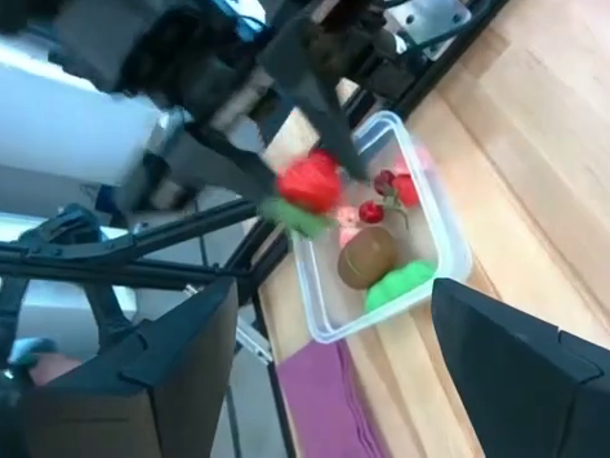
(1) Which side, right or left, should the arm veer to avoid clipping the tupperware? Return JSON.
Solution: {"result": "left"}
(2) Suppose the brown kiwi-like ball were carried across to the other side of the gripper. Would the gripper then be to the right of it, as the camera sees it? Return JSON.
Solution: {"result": "yes"}
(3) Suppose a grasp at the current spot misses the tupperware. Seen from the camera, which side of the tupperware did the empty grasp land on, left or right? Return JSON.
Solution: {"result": "left"}
